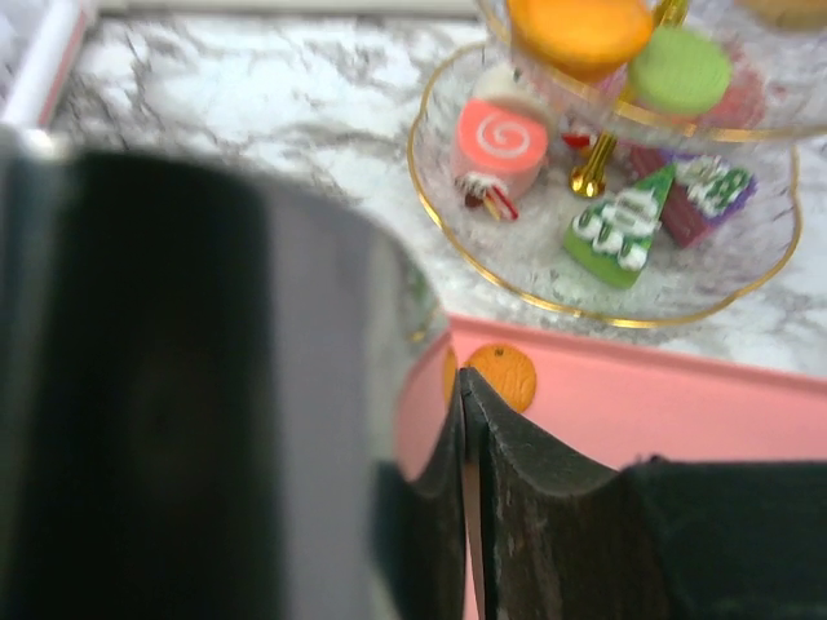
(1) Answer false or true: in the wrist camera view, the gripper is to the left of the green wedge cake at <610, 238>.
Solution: true
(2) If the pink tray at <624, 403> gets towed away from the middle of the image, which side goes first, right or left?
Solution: right
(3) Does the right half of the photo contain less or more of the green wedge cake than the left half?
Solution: more
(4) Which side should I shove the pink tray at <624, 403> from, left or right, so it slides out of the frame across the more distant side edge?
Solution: right
